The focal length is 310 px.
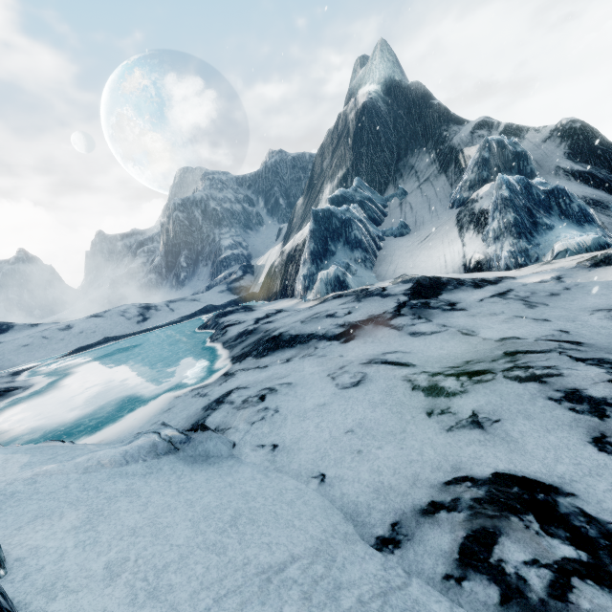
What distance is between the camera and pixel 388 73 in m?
46.8

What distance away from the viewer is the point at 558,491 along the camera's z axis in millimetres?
3012

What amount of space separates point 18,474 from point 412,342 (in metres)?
8.69

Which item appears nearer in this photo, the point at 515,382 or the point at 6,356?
the point at 515,382

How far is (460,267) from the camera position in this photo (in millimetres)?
19969

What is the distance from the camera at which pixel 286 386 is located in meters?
7.59

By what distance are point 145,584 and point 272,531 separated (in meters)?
1.16

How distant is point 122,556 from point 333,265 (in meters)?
22.9

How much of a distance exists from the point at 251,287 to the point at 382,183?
2273 centimetres

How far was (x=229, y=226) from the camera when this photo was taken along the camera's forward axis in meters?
65.3

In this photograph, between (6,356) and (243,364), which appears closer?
(243,364)

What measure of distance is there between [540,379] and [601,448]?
157cm

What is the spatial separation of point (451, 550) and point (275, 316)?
1822cm

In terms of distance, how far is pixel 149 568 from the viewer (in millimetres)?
2598

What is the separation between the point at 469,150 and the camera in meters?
32.8

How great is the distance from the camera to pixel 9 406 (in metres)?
13.9

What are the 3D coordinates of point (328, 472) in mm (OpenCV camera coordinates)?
(309, 2292, 4203)

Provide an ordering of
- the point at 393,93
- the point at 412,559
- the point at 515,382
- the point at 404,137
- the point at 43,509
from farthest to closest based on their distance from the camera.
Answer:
the point at 393,93 > the point at 404,137 > the point at 515,382 > the point at 43,509 > the point at 412,559

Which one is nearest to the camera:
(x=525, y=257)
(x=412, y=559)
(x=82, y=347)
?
(x=412, y=559)

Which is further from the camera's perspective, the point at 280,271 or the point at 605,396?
the point at 280,271

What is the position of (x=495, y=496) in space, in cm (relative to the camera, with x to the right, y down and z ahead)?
(191, 192, 307)

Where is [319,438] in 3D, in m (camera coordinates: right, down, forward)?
(0.23, 2.22, 5.14)

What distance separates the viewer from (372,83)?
47719mm
